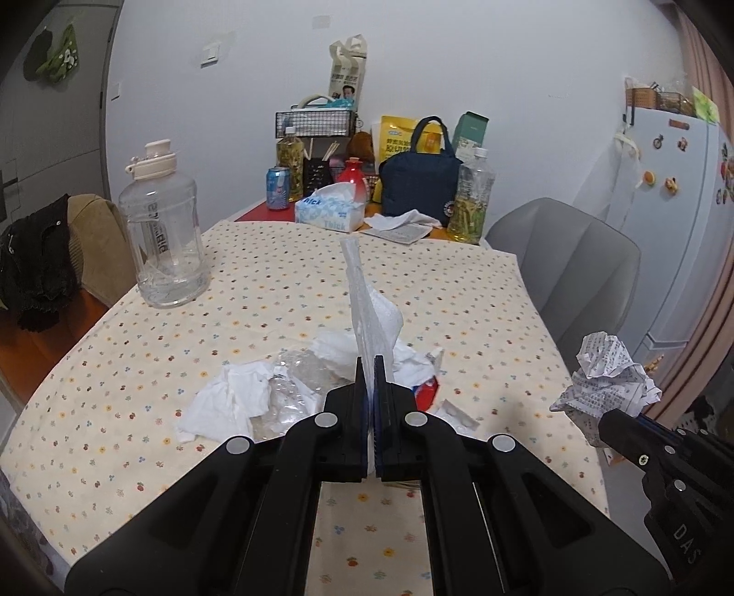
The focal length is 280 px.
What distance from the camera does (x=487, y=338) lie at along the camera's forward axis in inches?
13.70

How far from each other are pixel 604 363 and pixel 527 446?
0.460 ft

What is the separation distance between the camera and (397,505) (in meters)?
0.168

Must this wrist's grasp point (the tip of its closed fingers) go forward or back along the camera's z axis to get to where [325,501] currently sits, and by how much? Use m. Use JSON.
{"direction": "forward", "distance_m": 0.037}

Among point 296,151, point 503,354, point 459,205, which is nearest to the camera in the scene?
point 503,354

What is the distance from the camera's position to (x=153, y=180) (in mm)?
256

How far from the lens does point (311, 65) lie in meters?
0.753

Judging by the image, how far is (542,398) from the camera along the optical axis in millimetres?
262

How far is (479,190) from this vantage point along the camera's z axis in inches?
22.64

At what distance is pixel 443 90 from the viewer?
0.783 metres

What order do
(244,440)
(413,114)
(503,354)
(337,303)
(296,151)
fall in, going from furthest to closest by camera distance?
(413,114), (296,151), (337,303), (503,354), (244,440)

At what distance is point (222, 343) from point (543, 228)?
31.62 inches

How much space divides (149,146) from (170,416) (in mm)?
320

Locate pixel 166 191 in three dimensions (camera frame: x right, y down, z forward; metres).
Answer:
(-0.246, -0.125, 0.266)

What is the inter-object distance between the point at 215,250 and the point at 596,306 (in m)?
0.838

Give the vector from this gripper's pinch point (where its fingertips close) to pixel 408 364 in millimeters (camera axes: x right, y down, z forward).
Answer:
(39, 30, 119)

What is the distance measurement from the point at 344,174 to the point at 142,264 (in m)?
0.531

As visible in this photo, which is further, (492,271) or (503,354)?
(492,271)

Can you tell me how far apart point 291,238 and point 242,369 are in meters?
0.376

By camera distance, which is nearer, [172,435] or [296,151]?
[172,435]

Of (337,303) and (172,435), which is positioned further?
(337,303)

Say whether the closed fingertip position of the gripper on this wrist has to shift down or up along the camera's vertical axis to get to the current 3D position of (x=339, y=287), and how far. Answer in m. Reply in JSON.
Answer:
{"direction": "up", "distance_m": 0.043}

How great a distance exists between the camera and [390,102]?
0.834 meters

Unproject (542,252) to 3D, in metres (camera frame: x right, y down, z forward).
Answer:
(0.491, -0.113, 0.671)

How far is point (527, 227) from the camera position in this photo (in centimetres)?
69.8

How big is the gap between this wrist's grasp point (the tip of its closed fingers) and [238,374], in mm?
149

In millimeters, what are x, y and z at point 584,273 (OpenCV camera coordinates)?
(550, -51, 557)
